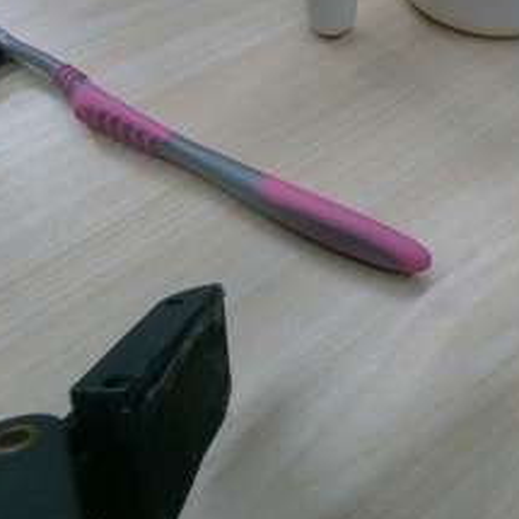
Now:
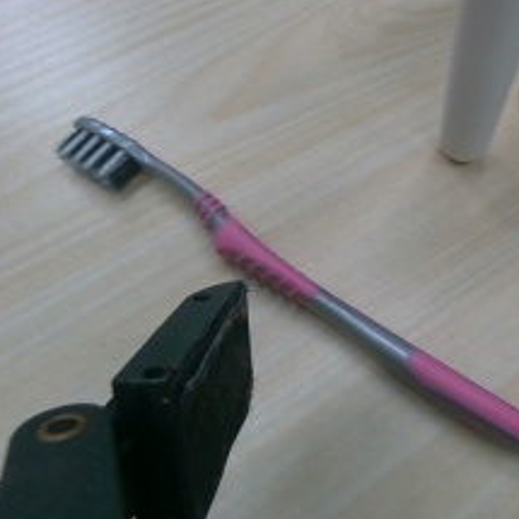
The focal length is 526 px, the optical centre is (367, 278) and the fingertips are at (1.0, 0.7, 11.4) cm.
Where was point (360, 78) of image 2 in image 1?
out of view
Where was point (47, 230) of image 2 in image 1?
out of view
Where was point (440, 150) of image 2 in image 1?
[311, 29]
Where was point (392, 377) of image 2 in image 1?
[251, 212]
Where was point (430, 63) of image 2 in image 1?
out of view
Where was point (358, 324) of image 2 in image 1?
[213, 162]
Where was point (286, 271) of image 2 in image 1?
[138, 119]
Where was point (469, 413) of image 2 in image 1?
[320, 226]
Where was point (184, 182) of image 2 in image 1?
[45, 58]
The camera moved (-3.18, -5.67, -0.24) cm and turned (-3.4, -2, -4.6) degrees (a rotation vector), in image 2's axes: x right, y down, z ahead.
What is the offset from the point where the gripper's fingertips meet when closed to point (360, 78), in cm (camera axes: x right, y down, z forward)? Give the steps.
Match in image 1: out of view, so can't triangulate
Estimated depth ~ 20.2 cm
Right of the camera = (x - centre x) * depth / focal length = (360 - 367) * 20.2 / 526 = -0.3 cm
Down from the camera = (y - centre y) * depth / focal length = (78 - 278) * 20.2 / 526 = -7.7 cm
Offset = (right, down, depth) - fingertips = (-0.3, -7.7, 20.2) - (1.0, 0.7, 11.4) = (-1.3, -8.4, 8.8) cm
Between the fingers? no
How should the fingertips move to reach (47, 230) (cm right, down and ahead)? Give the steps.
Match in image 1: out of view, so can't triangulate
Estimated depth ~ 16.6 cm
Right of the camera = (x - centre x) * depth / focal length = (47 - 367) * 16.6 / 526 = -10.1 cm
Down from the camera = (y - centre y) * depth / focal length = (230 - 278) * 16.6 / 526 = -1.5 cm
Offset = (right, down, depth) - fingertips = (-10.1, -1.5, 16.6) - (1.0, 0.7, 11.4) = (-11.1, -2.2, 5.2) cm
Between the fingers? no
